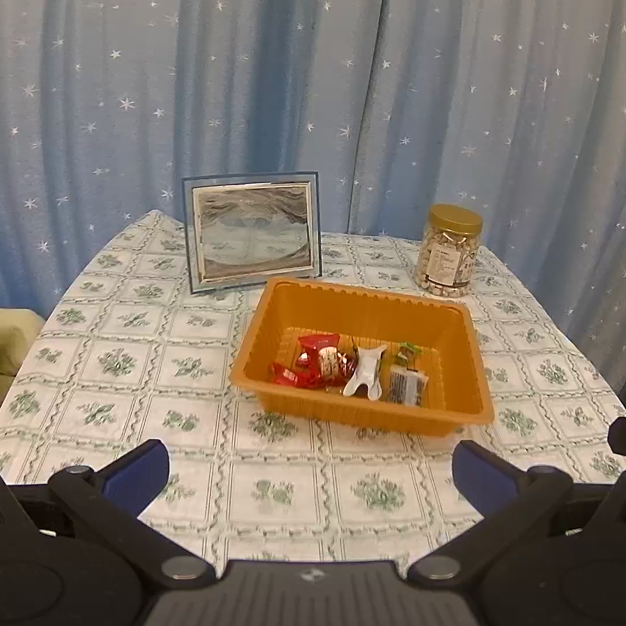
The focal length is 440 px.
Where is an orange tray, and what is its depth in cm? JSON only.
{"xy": [434, 320], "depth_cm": 56.8}
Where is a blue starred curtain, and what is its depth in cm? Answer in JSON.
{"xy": [323, 87], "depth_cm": 71.3}
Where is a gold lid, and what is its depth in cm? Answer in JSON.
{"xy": [456, 219], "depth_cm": 65.9}
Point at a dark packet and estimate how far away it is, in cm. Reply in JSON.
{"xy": [406, 387], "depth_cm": 49.3}
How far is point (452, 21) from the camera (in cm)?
68.5
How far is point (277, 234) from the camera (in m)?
0.66
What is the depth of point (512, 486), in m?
0.09
